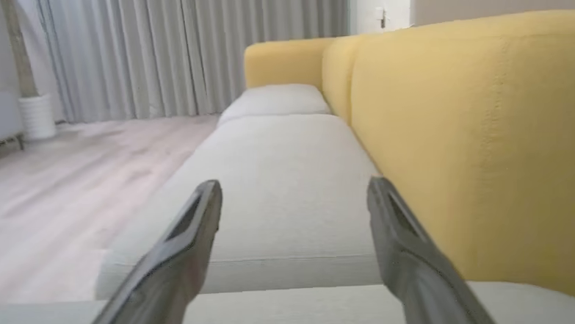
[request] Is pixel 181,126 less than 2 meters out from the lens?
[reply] No.
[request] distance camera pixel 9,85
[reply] 3.01 meters.
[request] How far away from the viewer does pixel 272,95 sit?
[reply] 2.16 meters.
